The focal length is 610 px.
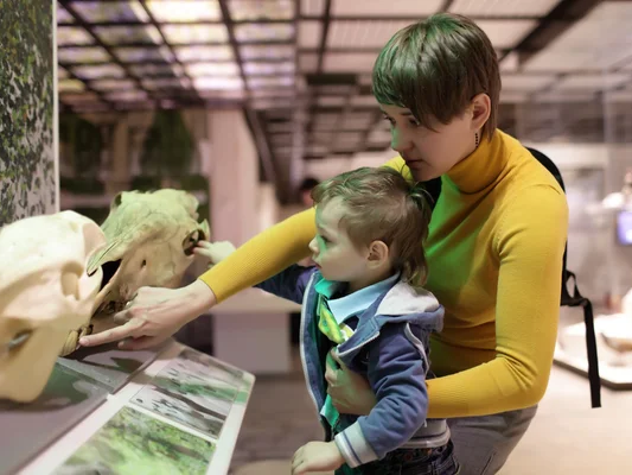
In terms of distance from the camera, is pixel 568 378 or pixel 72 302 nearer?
pixel 72 302

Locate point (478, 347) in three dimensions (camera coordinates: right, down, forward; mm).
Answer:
(340, 230, 1267)

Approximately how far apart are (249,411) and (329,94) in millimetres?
2010

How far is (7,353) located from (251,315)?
3075 millimetres

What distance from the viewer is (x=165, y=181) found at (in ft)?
13.2

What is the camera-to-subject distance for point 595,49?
342cm

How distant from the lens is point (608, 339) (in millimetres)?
2294

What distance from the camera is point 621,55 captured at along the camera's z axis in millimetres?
3296

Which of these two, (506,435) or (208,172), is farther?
(208,172)

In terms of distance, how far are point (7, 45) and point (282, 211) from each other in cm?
257

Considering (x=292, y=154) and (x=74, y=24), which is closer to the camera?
(x=74, y=24)

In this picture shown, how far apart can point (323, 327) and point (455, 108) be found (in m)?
0.44

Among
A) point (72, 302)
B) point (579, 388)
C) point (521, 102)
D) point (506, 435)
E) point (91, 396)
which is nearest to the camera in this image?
point (72, 302)

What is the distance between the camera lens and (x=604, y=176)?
3.39m

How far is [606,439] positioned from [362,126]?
254 cm

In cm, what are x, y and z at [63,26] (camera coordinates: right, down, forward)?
(-137, -114, 332)

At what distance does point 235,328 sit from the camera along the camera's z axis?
3.90m

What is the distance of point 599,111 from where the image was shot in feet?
11.4

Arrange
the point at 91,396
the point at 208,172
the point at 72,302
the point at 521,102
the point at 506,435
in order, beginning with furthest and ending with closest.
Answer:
1. the point at 208,172
2. the point at 521,102
3. the point at 506,435
4. the point at 91,396
5. the point at 72,302

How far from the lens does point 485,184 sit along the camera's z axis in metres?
1.20

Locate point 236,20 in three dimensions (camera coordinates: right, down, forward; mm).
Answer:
(-448, -1221, 3441)

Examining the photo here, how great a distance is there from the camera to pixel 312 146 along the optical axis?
4177 millimetres

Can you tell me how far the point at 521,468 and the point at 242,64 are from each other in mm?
3064
